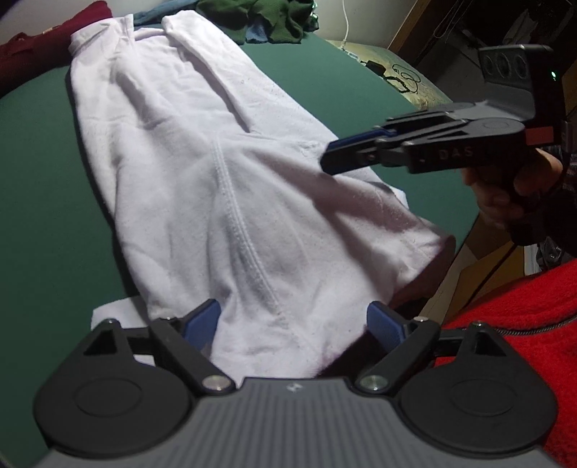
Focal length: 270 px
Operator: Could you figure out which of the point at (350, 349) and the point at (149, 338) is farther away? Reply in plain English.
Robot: The point at (350, 349) is further away.
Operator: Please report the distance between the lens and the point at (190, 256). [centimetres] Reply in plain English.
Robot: I'd estimate 16.1 centimeters.
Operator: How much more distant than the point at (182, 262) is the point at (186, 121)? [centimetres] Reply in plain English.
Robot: Something like 5.7 centimeters.
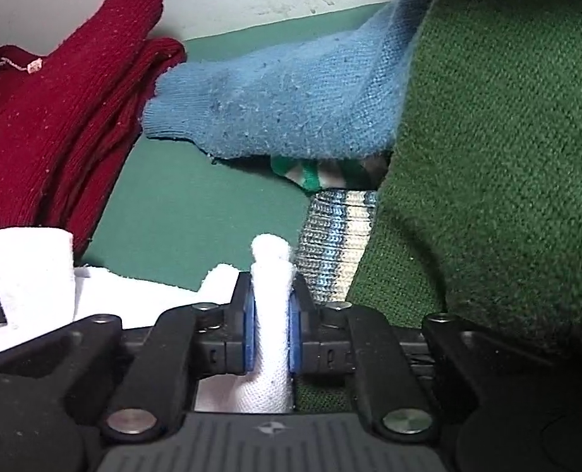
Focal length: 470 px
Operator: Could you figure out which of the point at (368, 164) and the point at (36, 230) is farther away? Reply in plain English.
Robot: The point at (36, 230) is further away.
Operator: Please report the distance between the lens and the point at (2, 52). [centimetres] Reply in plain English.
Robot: I'd estimate 36.3 centimeters.
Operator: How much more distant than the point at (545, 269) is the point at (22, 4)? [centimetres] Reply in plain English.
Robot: Something like 26.1 centimeters.
